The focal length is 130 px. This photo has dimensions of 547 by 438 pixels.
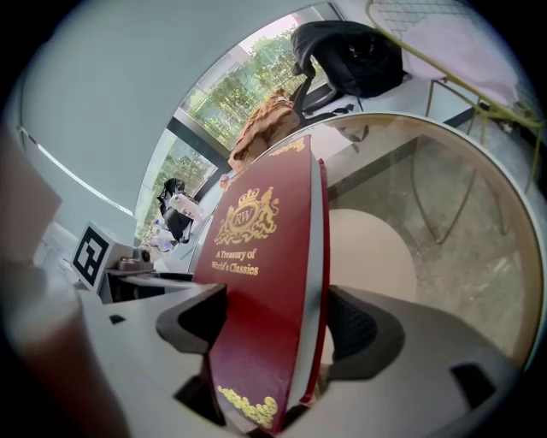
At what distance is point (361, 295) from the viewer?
0.067 m

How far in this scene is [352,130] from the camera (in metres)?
0.198

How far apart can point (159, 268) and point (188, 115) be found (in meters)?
0.755

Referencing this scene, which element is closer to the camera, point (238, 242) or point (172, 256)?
point (238, 242)

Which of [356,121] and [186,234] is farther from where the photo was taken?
[186,234]

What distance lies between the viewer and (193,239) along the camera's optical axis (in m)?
0.694

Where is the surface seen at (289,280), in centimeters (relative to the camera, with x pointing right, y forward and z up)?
(0.9, 8.2, -4.0)

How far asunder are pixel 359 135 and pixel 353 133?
0.040 ft

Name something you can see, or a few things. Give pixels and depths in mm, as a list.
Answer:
- book (256, 281): 102 mm

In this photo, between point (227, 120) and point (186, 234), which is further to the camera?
point (186, 234)

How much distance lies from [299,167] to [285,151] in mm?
37

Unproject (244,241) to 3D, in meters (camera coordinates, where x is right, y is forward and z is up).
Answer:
(-0.031, 0.123, -0.021)

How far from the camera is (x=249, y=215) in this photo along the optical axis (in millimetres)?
131

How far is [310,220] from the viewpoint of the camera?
0.324 feet

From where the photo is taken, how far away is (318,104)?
16.52 inches

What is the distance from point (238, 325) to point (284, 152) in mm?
184

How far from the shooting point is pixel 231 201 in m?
0.161

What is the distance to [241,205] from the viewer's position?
0.145 meters
